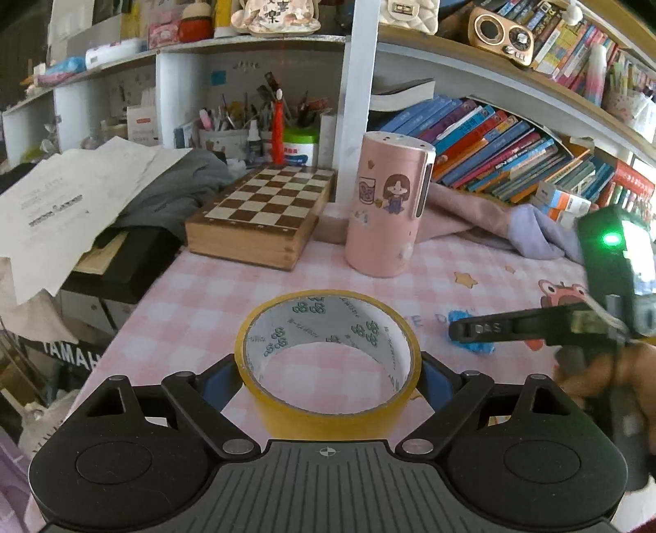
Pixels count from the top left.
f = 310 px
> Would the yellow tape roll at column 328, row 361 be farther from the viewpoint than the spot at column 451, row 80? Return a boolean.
False
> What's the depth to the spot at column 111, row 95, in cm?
Approximately 65.5 cm
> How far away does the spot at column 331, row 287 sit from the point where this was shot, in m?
Approximately 0.350 m
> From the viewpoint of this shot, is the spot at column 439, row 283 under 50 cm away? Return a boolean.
True
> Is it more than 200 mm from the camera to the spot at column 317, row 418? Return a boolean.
False
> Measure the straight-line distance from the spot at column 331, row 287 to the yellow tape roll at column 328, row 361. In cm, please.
Approximately 10.4 cm
